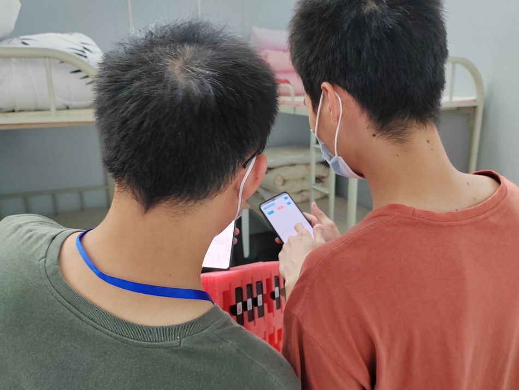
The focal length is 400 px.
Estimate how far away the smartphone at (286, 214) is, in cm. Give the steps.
Edge pixels: (281, 192), (311, 235)
True span across the view: about 11.2 cm
Apparent span = sqrt((311 - 281)^2 + (235 - 192)^2) = 52 px
Distance = focal length * true span / apparent span = 400 * 11.2 / 52 = 86.2 cm
